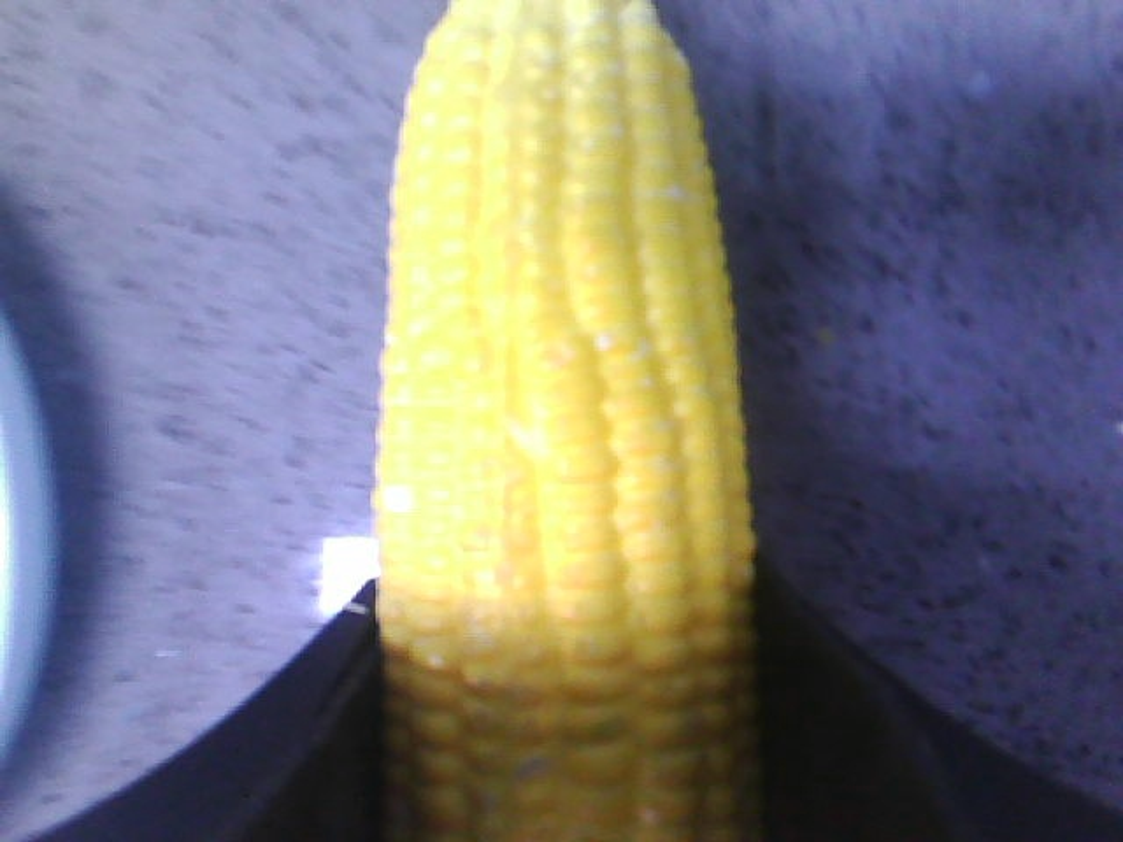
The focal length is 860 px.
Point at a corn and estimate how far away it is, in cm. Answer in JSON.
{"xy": [564, 486], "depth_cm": 8.9}
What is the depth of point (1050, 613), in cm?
13.2
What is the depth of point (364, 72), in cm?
16.0
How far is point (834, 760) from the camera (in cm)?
8.4
